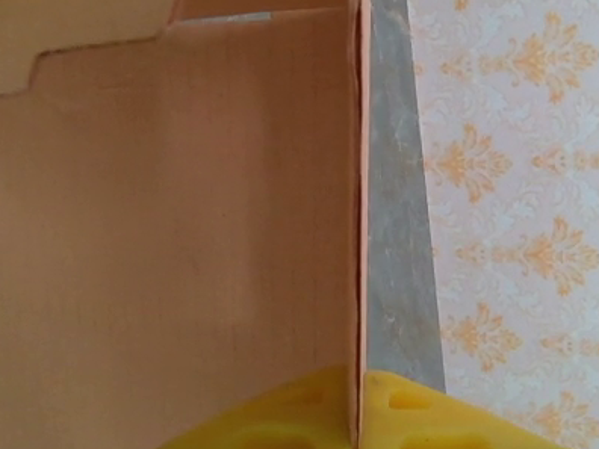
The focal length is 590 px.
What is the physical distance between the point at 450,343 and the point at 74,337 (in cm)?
41.6

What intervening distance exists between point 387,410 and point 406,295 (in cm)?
35.0

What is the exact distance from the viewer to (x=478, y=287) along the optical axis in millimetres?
460

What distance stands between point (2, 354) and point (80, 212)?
3.3cm

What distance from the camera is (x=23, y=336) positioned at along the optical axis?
11.6cm

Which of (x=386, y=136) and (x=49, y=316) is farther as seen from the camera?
(x=386, y=136)

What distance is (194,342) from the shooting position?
0.363 ft

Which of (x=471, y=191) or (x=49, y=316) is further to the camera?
(x=471, y=191)

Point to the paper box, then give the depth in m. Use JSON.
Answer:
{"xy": [145, 242], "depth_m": 0.108}

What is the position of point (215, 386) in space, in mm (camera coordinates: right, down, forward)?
(-15, 29, 111)

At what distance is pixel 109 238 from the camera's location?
0.11 metres

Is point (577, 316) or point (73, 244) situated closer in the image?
point (73, 244)

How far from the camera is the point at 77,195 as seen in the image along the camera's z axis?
10.7cm

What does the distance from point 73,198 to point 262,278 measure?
1.41 inches

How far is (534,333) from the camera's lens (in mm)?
450

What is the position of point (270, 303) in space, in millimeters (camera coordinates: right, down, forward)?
(-5, 13, 105)

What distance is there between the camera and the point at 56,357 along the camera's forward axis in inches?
4.60

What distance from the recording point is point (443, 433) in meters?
0.07
